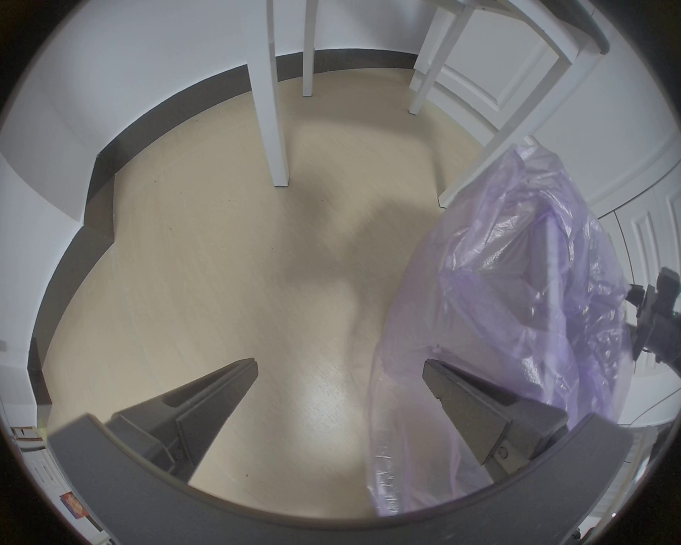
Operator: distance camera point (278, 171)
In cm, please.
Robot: 26.8cm
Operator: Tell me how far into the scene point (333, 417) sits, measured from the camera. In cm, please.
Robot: 22.3cm
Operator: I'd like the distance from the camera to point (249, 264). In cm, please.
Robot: 26.4cm
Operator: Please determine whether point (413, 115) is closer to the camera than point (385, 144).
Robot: no
